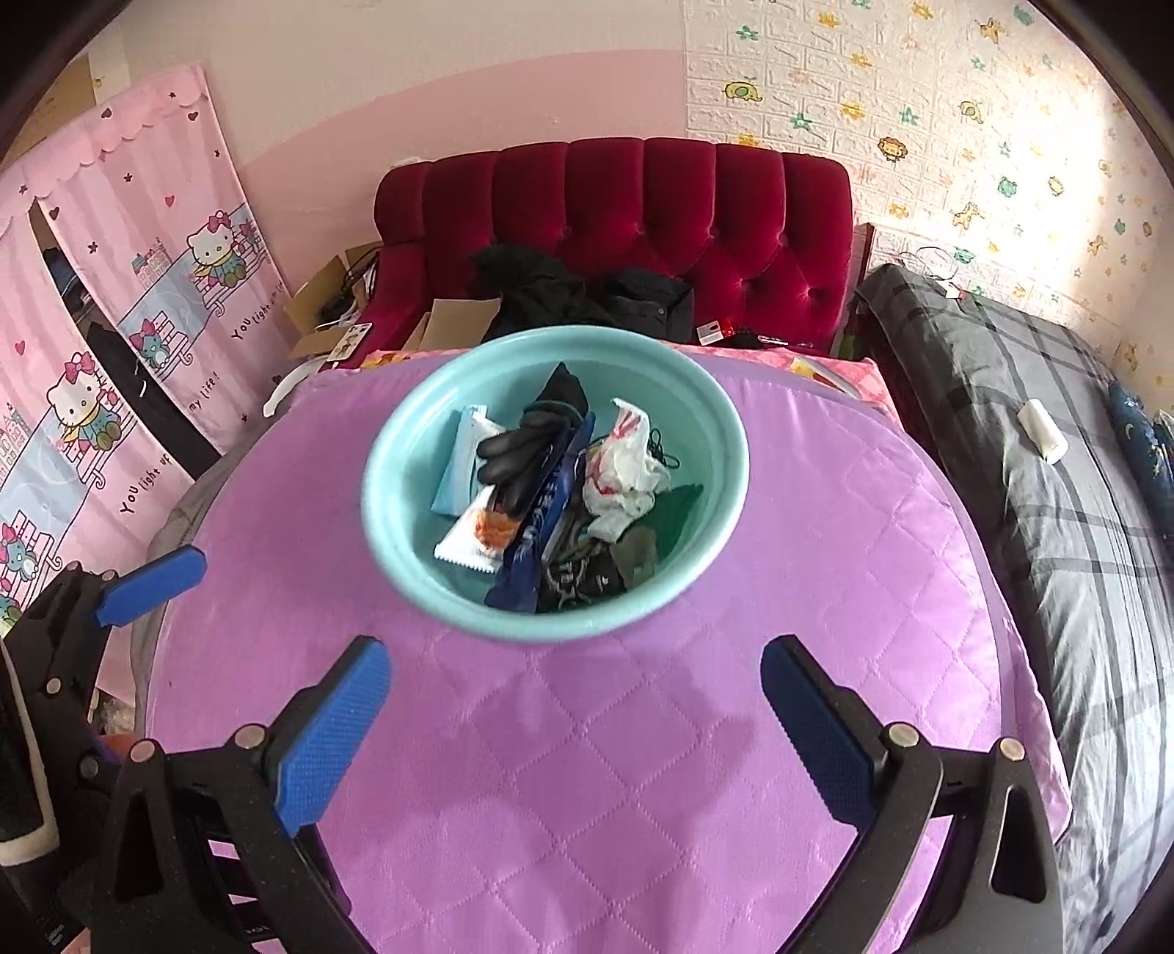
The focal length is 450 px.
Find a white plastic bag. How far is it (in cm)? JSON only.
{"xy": [625, 478], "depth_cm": 30.0}
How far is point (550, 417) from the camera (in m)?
0.347
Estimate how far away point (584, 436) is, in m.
0.326
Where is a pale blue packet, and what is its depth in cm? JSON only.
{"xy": [458, 488], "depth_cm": 35.3}
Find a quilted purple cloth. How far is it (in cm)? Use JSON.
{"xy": [617, 793], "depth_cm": 25.6}
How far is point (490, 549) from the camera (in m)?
0.304
